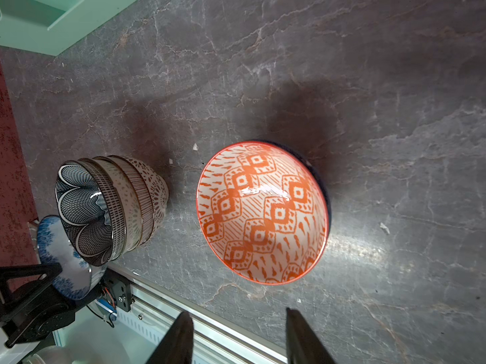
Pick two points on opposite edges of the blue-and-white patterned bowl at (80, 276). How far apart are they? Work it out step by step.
True span ≈ 13.0 cm
Opposite edges: (37, 231), (91, 288)
Span in pixels = √((91 − 37)² + (288 − 231)²) = 79 px
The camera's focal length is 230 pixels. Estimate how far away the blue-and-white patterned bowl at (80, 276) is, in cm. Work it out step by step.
Distance = focal length × true span / span in pixels = 230 × 13.0 / 79 = 37.8 cm
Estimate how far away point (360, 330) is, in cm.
24.2
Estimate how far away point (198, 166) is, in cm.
29.1
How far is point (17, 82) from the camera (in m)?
0.457
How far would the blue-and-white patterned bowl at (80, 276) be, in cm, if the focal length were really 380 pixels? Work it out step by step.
Distance = focal length × true span / span in pixels = 380 × 13.0 / 79 = 62.5 cm
